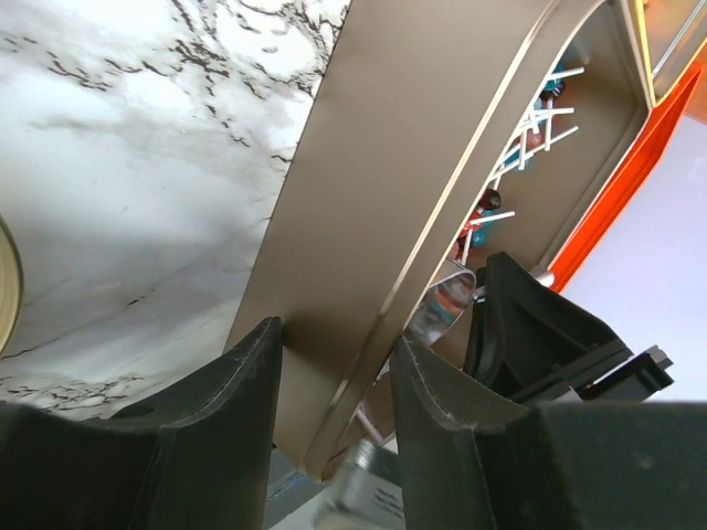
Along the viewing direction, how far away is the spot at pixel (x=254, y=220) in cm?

around 14.3 cm

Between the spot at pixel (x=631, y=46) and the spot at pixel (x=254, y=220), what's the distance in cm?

around 14.2 cm

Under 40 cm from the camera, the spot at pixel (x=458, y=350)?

yes

